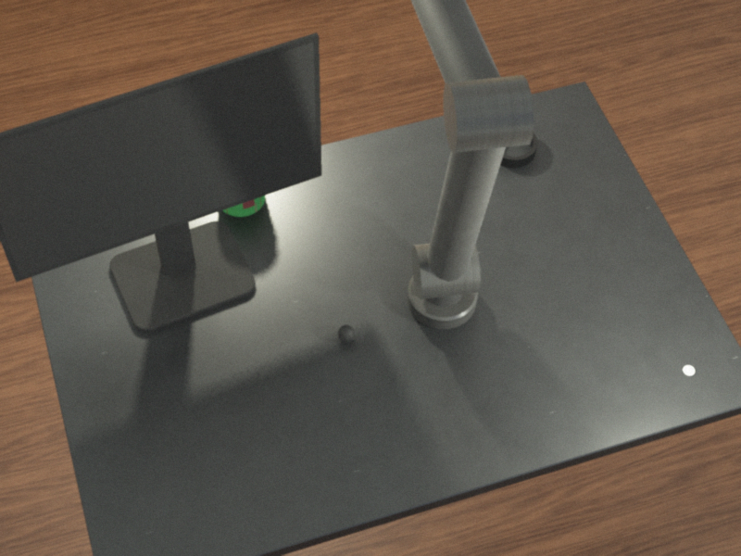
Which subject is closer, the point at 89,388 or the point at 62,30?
the point at 89,388

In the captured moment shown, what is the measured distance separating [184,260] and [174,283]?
42 millimetres

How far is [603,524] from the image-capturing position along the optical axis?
112.53 inches

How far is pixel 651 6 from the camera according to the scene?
12.547 ft

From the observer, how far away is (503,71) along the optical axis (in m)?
3.656

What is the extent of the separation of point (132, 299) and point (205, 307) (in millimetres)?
124

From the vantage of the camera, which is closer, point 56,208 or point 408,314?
point 56,208

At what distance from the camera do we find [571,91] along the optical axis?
95.36 inches

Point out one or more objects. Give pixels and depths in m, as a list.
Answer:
- monitor (163, 178): 1.929 m

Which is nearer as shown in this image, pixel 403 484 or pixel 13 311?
pixel 403 484

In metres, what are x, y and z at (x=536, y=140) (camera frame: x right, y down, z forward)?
(0.309, -0.256, 2.318)

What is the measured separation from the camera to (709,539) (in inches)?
111.87

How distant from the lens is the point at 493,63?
1626mm

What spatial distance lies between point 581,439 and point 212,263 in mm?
695

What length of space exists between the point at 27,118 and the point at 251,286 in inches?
64.87

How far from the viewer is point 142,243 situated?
2.197 m

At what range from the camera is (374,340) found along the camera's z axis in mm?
2093

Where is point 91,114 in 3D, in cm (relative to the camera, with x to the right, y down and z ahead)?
(-39.4, -23.0, 175.5)
